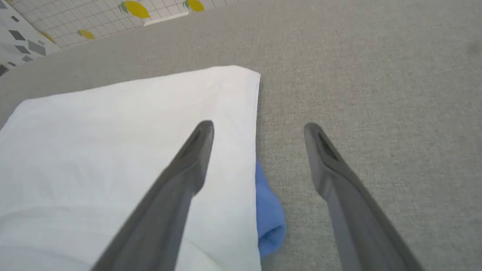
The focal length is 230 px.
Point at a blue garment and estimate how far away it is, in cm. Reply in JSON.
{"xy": [268, 206], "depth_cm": 16.0}
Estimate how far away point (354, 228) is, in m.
0.07
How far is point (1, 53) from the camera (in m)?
1.25
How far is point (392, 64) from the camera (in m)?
0.21
